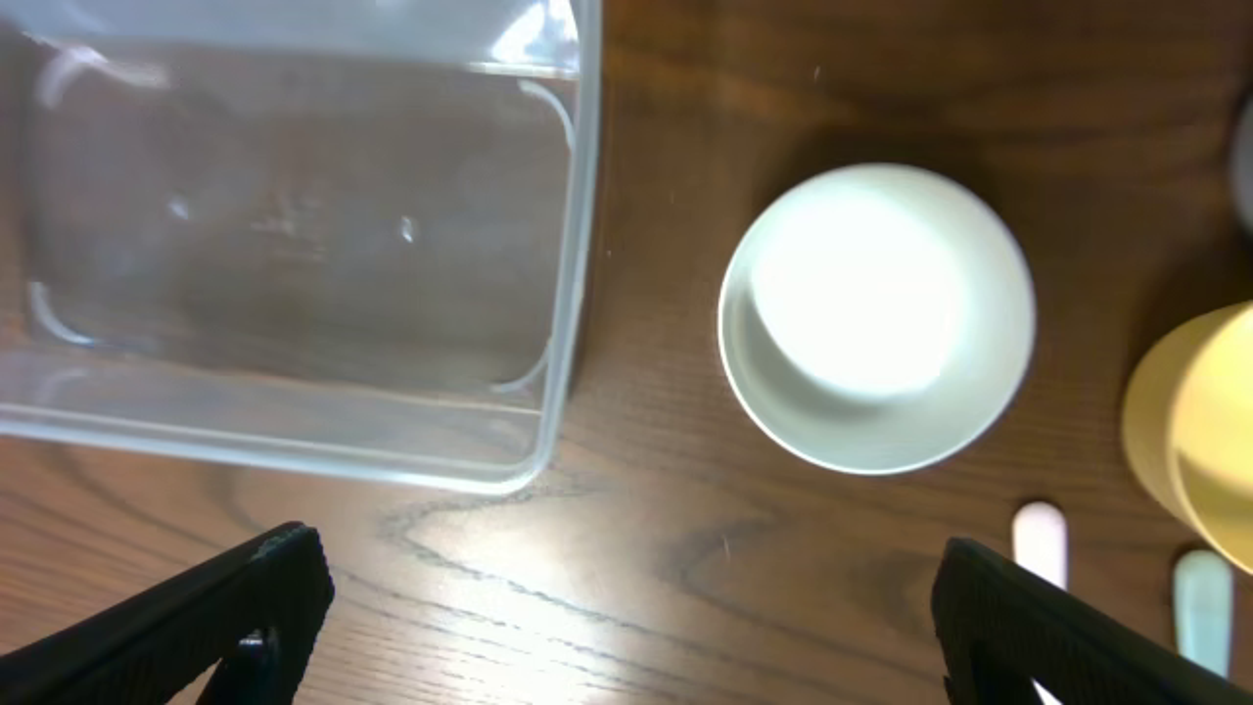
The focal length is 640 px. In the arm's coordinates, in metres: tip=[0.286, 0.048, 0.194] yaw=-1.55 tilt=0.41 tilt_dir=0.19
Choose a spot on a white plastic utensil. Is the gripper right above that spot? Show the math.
White plastic utensil: pixel (1203, 570)
Spot straight below the gripper: (654, 413)
Gap right in the image: about 0.243 m
Gap up in the image: about -0.065 m
Image right, in the arm's axes = (cos(yaw), sin(yaw)) = (cos(-1.55), sin(-1.55)) = (0.021, -1.000)
Image up, in the arm's axes = (-sin(yaw), cos(yaw)) = (1.000, 0.021)
Move = gap right * image right + gap up * image up = 0.243 * (0.021, -1.000) + (-0.065) * (1.000, 0.021) = (-0.060, -0.244) m
Goal = tip + move = (0.286, 0.048) + (-0.060, -0.244) = (0.226, -0.196) m
Distance to move = sqrt((-0.060)^2 + (-0.244)^2) = 0.251 m
Lined up (within 0.02 m)? 0.251 >= 0.02, so no
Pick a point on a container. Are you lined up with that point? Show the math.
Container: pixel (298, 167)
Spot straight below the gripper: (654, 413)
Gap right in the image: about -0.176 m
Gap up in the image: about 0.119 m
Image right, in the arm's axes = (cos(yaw), sin(yaw)) = (cos(-1.55), sin(-1.55)) = (0.021, -1.000)
Image up, in the arm's axes = (-sin(yaw), cos(yaw)) = (1.000, 0.021)
Move = gap right * image right + gap up * image up = -0.176 * (0.021, -1.000) + 0.119 * (1.000, 0.021) = (0.115, 0.178) m
Goal = tip + move = (0.286, 0.048) + (0.115, 0.178) = (0.401, 0.226) m
Distance to move = sqrt(0.115^2 + 0.178^2) = 0.212 m
Lined up (within 0.02 m)? 0.212 >= 0.02, so no
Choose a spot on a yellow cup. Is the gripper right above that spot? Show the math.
Yellow cup: pixel (1210, 427)
Spot straight below the gripper: (654, 413)
Gap right in the image: about 0.246 m
Gap up in the image: about -0.002 m
Image right, in the arm's axes = (cos(yaw), sin(yaw)) = (cos(-1.55), sin(-1.55)) = (0.021, -1.000)
Image up, in the arm's axes = (-sin(yaw), cos(yaw)) = (1.000, 0.021)
Move = gap right * image right + gap up * image up = 0.246 * (0.021, -1.000) + (-0.002) * (1.000, 0.021) = (0.003, -0.246) m
Goal = tip + move = (0.286, 0.048) + (0.003, -0.246) = (0.289, -0.198) m
Distance to move = sqrt(0.003^2 + (-0.246)^2) = 0.246 m
Lined up (within 0.02 m)? 0.246 >= 0.02, so no
